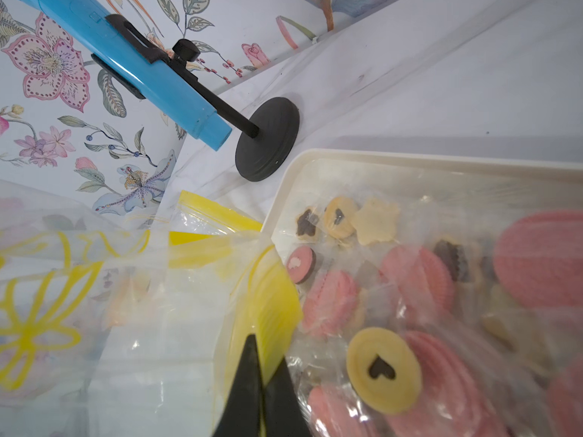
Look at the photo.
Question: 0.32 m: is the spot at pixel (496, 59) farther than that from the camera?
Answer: no

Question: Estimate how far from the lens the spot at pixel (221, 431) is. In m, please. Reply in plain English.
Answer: Roughly 0.058 m from the viewpoint.

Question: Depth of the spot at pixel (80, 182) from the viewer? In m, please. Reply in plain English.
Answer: 0.527 m from the camera.

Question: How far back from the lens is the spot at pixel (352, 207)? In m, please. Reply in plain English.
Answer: Close to 0.208 m.

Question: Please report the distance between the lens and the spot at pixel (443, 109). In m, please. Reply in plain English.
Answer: That's 0.192 m.

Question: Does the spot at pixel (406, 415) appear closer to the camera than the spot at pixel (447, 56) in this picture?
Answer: yes

